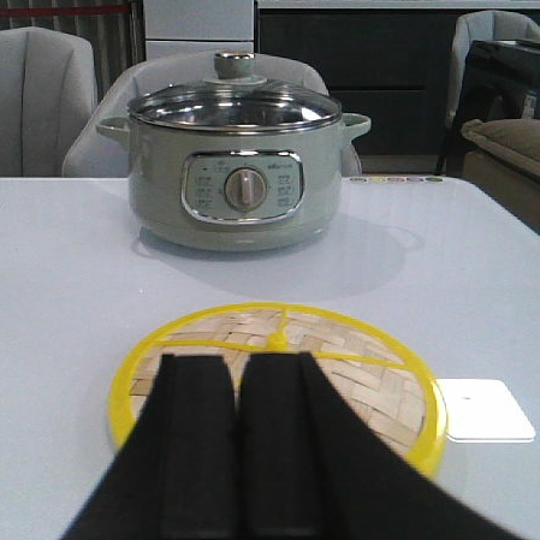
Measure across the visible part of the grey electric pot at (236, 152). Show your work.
Actual size ≈ 25.1 cm
Edges: (129, 103), (332, 214)
Apparent size = √((332 − 129)² + (214 − 103)²) = 231 px
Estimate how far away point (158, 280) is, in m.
0.576
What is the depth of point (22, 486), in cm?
34.1
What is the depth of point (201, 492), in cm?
8.1
